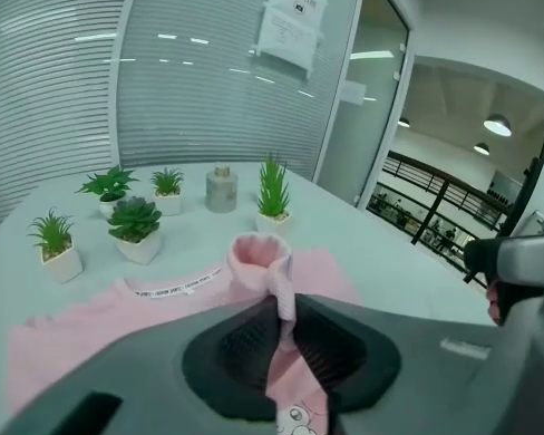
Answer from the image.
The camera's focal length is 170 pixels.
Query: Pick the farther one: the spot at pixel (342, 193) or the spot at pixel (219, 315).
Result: That's the spot at pixel (342, 193).
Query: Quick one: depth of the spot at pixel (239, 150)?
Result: 77.1 centimetres from the camera.
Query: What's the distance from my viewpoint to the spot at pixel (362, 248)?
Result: The spot at pixel (362, 248) sits about 31.9 centimetres away.
